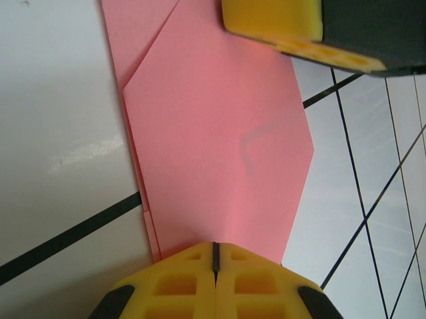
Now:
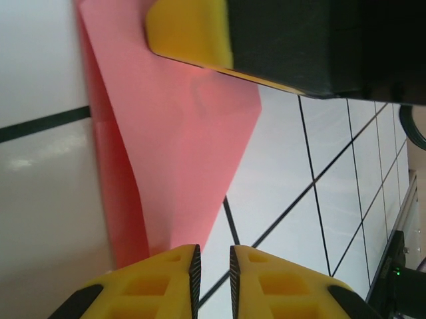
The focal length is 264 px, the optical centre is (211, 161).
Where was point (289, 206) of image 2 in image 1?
[342, 252]
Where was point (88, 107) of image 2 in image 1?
[137, 194]
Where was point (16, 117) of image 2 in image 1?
[65, 223]
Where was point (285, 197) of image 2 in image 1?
[338, 243]
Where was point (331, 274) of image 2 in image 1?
[388, 318]
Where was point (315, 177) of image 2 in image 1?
[366, 213]
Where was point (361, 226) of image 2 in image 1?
[416, 256]
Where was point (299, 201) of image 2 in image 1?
[351, 244]
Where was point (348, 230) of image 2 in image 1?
[402, 264]
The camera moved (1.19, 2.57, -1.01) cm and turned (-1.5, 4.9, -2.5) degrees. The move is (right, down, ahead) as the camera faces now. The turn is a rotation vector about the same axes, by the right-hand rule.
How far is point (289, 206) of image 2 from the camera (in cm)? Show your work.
Match in image 1: (342, 252)
Lens distortion: small
With the camera's turn undone = (342, 252) rotated by (1.5, -4.9, 2.5) degrees = (310, 246)
Parallax in y = 246 - 206 = 40 px
Pixels from centre = 246 - 161 = 85 px
Depth = (focal length · move down - pixels from centre · move ahead) / parallax = (264 · 2.57 - 85 · (-1.01)) / 40 = (678.48 - (-85.85)) / 40 = 764.33 / 40 = 19.1 cm
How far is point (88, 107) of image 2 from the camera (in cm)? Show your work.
Match in image 1: (137, 194)
Lens distortion: small
With the camera's turn undone = (137, 194) rotated by (1.5, -4.9, 2.5) degrees = (111, 184)
Parallax in y = 184 - 107 = 77 px
Pixels from centre = 184 - 161 = 23 px
Depth = (focal length · move down - pixels from centre · move ahead) / parallax = (264 · 2.57 - 23 · (-1.01)) / 77 = (678.48 - (-23.23)) / 77 = 701.71 / 77 = 9.1 cm
